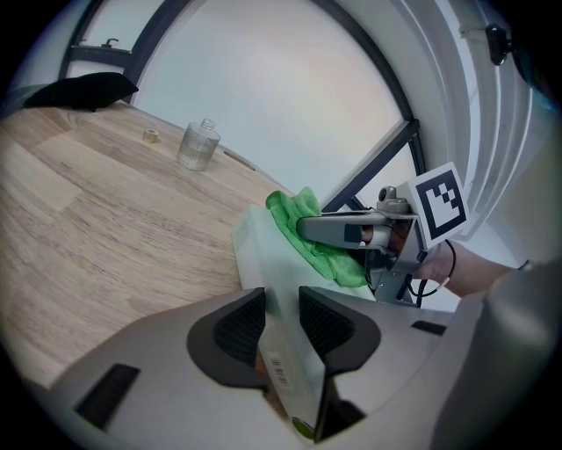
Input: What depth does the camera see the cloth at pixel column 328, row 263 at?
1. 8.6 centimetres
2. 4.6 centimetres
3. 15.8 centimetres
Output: 3
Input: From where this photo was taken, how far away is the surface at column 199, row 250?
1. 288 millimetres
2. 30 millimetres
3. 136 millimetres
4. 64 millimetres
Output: 3
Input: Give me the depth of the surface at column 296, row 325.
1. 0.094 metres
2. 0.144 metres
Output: 1
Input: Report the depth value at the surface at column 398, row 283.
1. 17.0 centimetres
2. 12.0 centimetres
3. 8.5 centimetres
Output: 2
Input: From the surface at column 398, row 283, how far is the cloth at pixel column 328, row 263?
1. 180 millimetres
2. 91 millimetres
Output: 2
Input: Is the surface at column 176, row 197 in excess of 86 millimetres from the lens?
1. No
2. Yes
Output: 2
